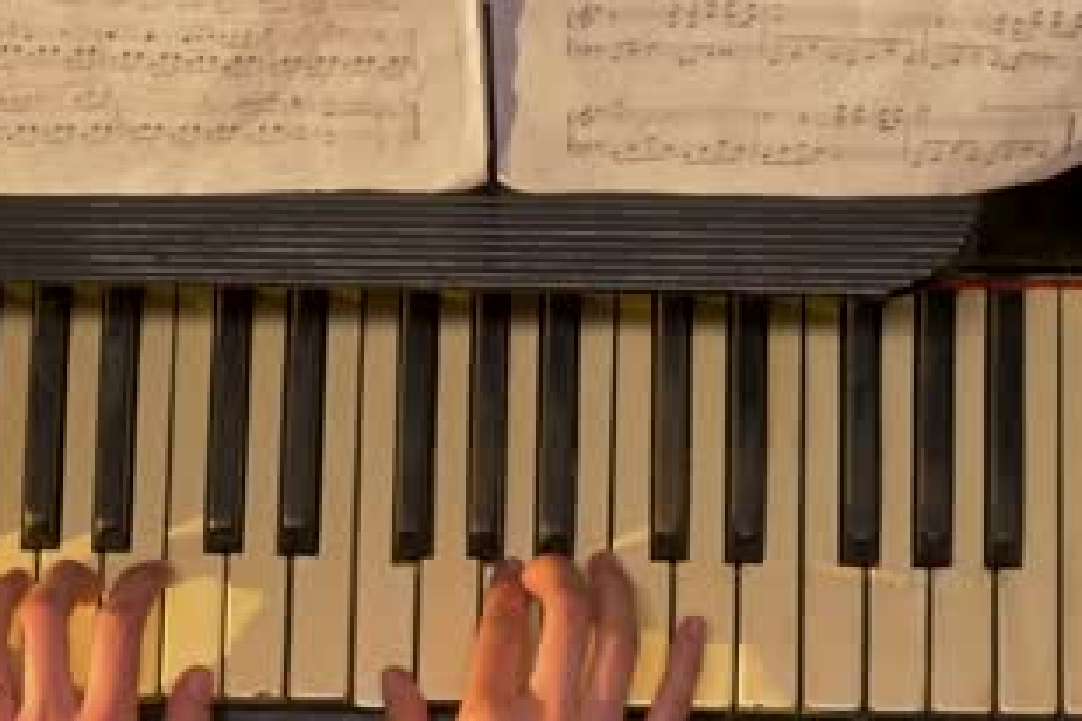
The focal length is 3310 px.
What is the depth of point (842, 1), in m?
1.056
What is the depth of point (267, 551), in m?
1.195
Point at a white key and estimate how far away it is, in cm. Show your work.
Pixel: (1038, 530)
Edge pixels: (1027, 712), (1048, 288)
Span in the image = √((1048 - 1027)² + (712 - 288)²) = 425 px
True span ≈ 15.1 cm
Depth = focal length · true span / span in the image = 3310 · 15.1 / 425 = 117.6 cm
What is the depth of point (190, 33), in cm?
105.9
